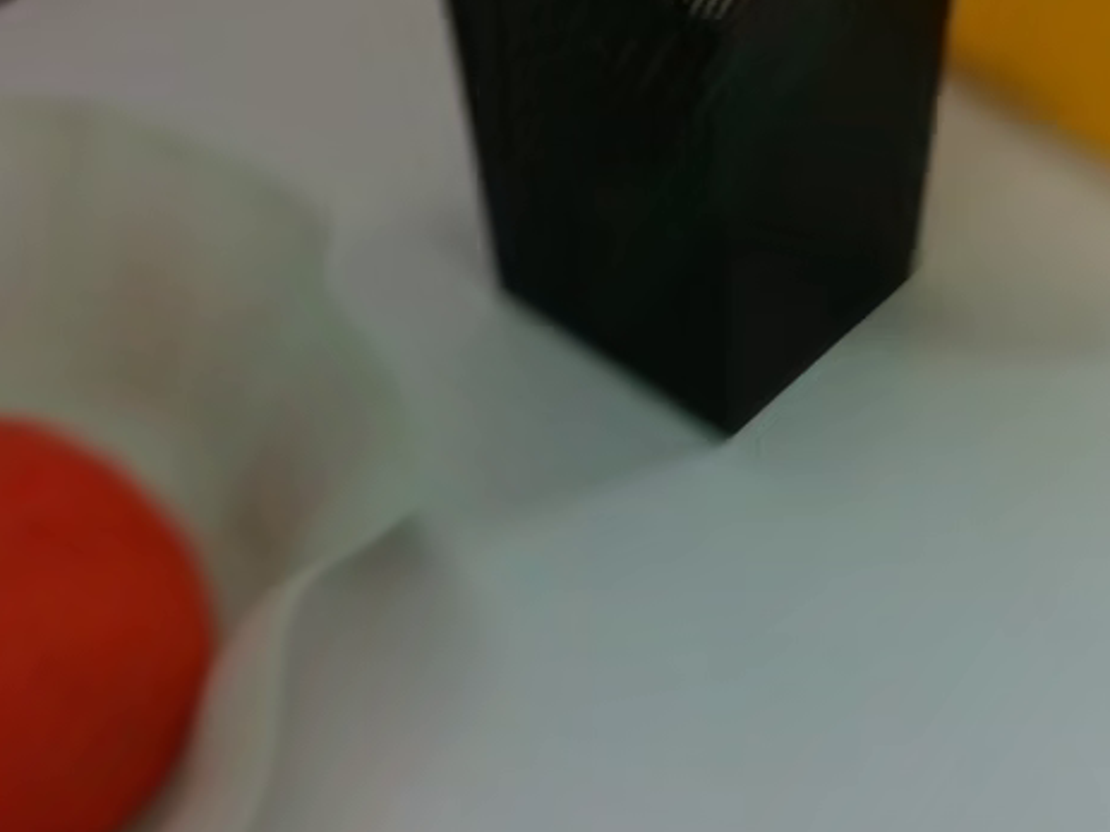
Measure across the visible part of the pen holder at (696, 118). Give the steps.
Actual span ~ 9.5 cm
Edge pixels: (475, 151), (928, 151)
Apparent span = 928 - 475 = 453 px
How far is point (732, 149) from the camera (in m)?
0.252
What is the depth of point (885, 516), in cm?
30.1
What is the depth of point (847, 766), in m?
0.265
